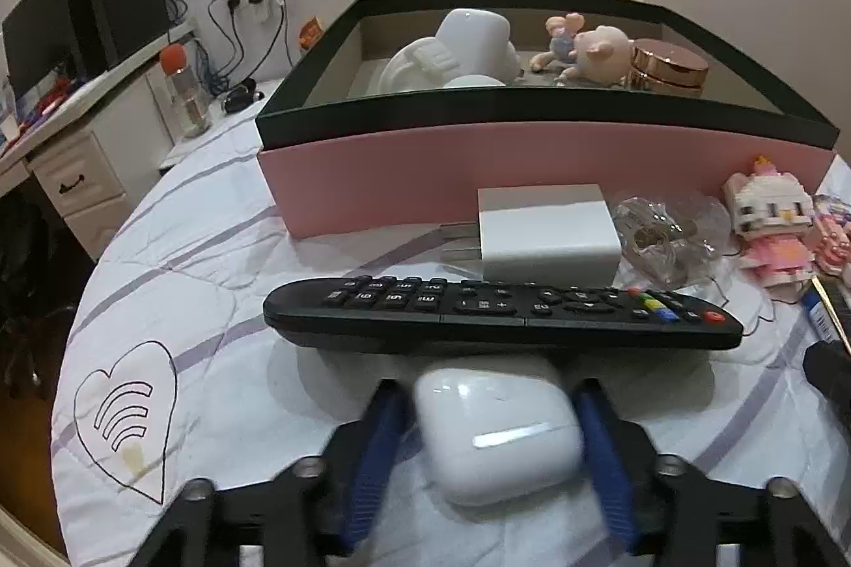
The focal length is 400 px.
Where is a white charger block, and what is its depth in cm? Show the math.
Location: (545, 234)
Edge pixels: (479, 237), (617, 235)
Span in the image = sqrt((617 - 479)^2 + (237 - 235)^2) = 138 px
Real span: about 4.8 cm
Distance = focal length * real span / span in the image = 400 * 4.8 / 138 = 13.9 cm
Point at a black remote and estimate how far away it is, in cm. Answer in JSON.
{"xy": [502, 312], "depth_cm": 10.5}
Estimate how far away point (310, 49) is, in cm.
17.1
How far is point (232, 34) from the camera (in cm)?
80.6
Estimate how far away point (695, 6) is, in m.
0.877
